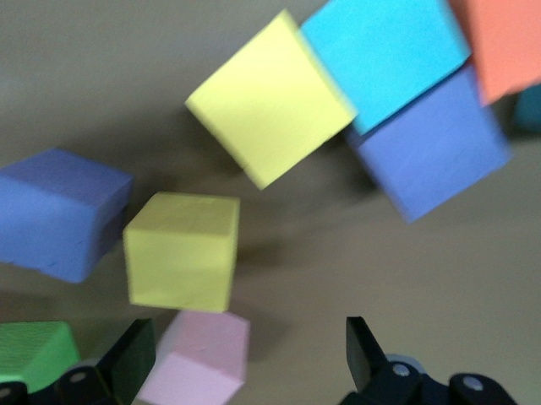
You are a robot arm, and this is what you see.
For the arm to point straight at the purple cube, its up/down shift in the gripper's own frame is 8.8 centimeters up.
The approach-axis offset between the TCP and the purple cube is 2.1 centimeters.
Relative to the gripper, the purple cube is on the right.
